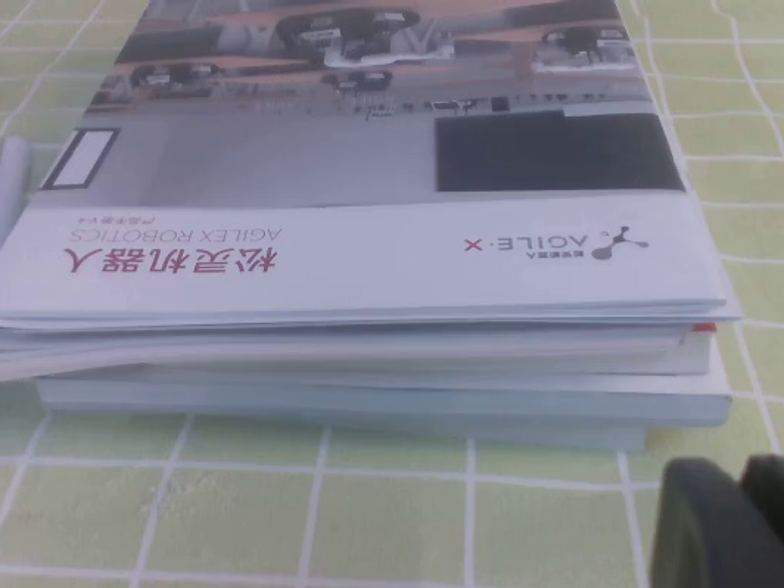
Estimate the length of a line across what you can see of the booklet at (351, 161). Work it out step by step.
Actual span ≈ 20.5 cm
Opposite edges: (53, 168), (672, 155)
Span in the image = √((672 − 53)² + (168 − 155)²) = 619 px
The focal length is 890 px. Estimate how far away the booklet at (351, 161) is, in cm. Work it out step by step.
Distance from the camera = focal length × actual span / span in the image = 890 × 20.5 / 619 = 29.5 cm
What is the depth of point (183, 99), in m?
0.34
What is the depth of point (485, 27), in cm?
37.1
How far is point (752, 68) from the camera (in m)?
0.47
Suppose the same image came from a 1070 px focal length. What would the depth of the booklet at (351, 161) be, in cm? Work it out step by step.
Distance from the camera = focal length × actual span / span in the image = 1070 × 20.5 / 619 = 35.4 cm
